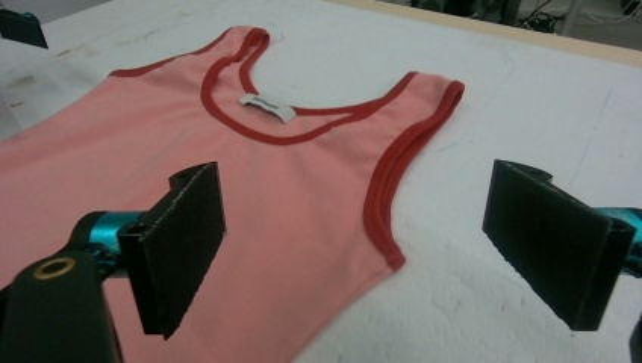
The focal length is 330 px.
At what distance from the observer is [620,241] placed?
0.213 feet

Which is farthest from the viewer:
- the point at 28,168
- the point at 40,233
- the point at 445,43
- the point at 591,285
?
the point at 445,43

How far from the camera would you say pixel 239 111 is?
0.280 metres

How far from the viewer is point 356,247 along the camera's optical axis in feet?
0.600

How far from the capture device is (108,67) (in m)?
0.368

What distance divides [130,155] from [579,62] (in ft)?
1.274

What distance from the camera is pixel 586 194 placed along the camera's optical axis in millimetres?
194

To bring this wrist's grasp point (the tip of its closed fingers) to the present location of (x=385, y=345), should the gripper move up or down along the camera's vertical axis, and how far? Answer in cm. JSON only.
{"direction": "down", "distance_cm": 6.6}

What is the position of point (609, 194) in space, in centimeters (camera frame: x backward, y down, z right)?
(-19.3, 0.7, 17.1)

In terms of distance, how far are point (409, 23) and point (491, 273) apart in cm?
30.5

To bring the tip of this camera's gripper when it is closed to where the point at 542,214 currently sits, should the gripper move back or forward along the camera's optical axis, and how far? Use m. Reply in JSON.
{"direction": "back", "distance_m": 0.031}

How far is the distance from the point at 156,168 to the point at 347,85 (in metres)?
0.172

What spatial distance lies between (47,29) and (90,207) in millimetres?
416

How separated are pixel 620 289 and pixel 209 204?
0.190 m

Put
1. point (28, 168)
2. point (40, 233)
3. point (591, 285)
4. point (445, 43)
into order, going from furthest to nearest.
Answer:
1. point (445, 43)
2. point (28, 168)
3. point (40, 233)
4. point (591, 285)

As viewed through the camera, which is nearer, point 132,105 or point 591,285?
point 591,285

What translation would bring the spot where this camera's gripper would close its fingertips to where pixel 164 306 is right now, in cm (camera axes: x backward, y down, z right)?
(4.2, 1.8, -4.2)

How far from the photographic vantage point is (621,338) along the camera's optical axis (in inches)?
5.57

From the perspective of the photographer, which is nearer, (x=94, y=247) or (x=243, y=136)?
(x=94, y=247)

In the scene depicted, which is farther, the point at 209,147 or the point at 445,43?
the point at 445,43

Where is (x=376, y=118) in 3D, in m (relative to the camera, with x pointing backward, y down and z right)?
(-0.251, -0.049, 0.043)

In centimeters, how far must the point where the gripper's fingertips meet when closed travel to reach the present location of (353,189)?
10.0

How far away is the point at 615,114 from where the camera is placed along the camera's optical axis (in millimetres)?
240

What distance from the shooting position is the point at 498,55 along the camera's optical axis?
0.311m

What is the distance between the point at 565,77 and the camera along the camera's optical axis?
0.277m

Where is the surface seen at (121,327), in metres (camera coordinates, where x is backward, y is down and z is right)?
(-0.157, 0.070, -0.095)

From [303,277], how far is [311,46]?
0.875 ft
